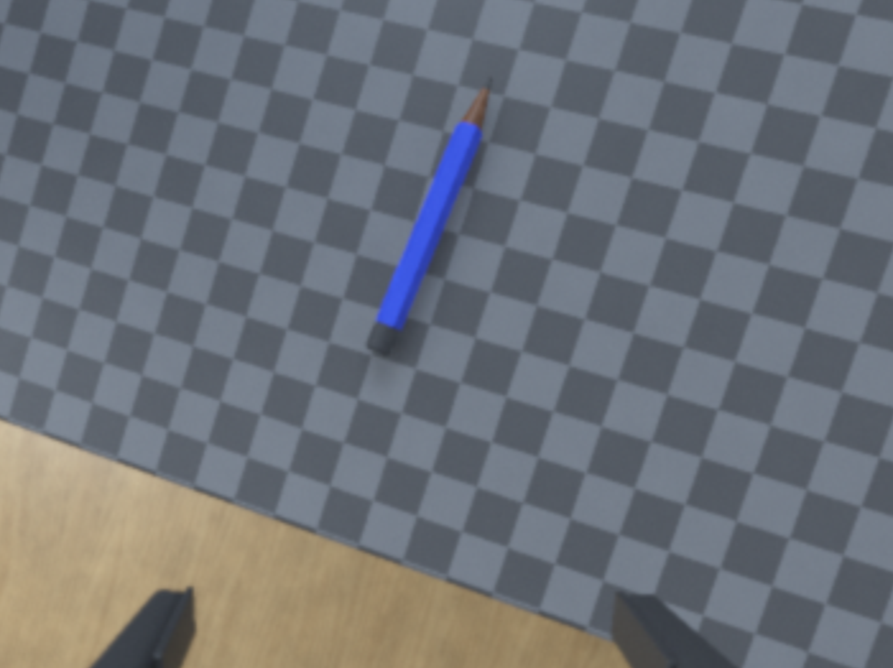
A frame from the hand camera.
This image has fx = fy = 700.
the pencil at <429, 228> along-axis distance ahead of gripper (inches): 5
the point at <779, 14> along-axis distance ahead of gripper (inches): 5
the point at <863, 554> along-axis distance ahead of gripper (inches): 3
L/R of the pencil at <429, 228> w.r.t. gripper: right
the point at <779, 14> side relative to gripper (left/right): right
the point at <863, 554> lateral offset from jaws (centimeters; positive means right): +15
